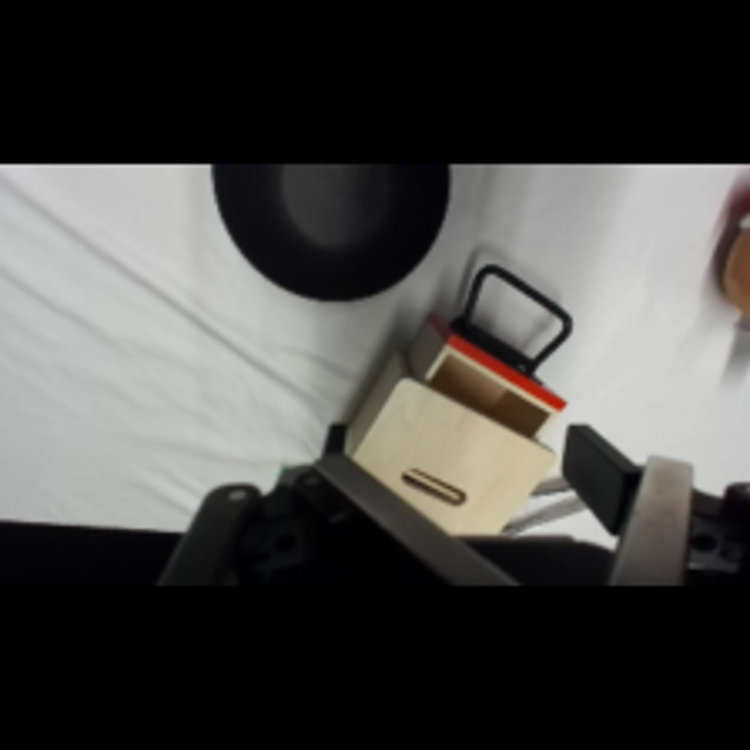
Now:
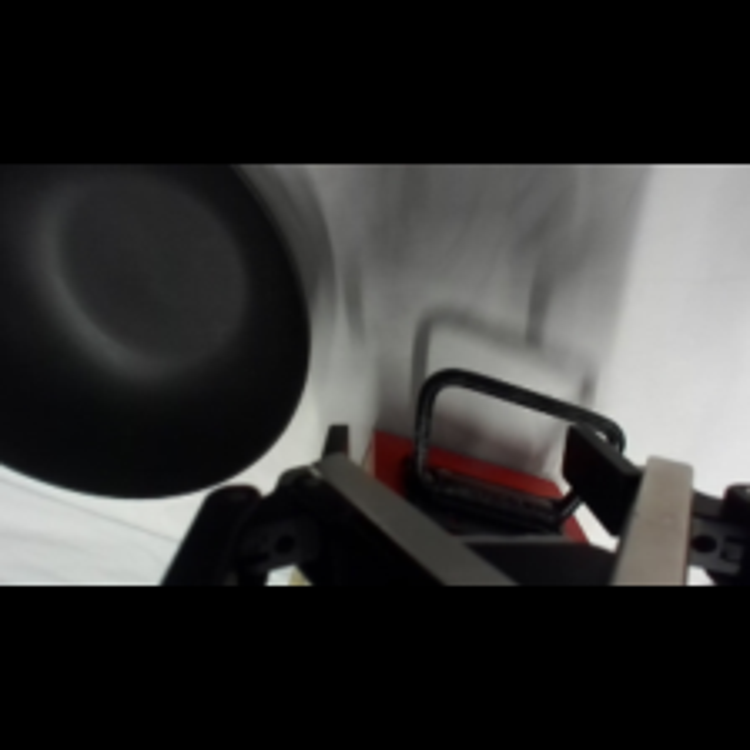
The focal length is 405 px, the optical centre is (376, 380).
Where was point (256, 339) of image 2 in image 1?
[383, 237]
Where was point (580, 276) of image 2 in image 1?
[561, 241]
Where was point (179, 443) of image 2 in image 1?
[331, 283]
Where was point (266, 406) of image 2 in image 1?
[390, 269]
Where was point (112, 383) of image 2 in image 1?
[289, 245]
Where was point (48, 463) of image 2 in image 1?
[266, 270]
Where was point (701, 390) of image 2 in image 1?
[612, 324]
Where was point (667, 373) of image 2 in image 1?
[596, 309]
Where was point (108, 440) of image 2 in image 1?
[291, 271]
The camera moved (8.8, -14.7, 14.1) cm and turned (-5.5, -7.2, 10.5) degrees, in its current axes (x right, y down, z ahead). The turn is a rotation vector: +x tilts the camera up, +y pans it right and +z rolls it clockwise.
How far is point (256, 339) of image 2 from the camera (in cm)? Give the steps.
Match in image 1: (383, 237)
Lens distortion: small
With the camera's turn undone = (383, 237) rotated by (5.5, 7.2, -10.5) degrees = (404, 187)
Shift in y = 187 - 339 = -152 px
Pixels from centre = 187 - 380 = -193 px
Depth = (focal length * move down - pixels from centre * move ahead) / shift = (405 * (-14.7) - (-193) * 14.1) / (-152) = (-5953.5 - (-2721.3)) / (-152) = -3232.2 / (-152) = 21.3 cm
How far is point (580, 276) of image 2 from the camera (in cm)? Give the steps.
Match in image 1: (561, 241)
Lens distortion: small
With the camera's turn undone = (561, 241) rotated by (5.5, 7.2, -10.5) degrees = (600, 144)
Shift in y = 144 - 276 = -132 px
Pixels from centre = 144 - 380 = -236 px
Depth = (focal length * move down - pixels from centre * move ahead) / shift = (405 * (-14.7) - (-236) * 14.1) / (-132) = (-5953.5 - (-3327.6)) / (-132) = -2625.9 / (-132) = 19.9 cm
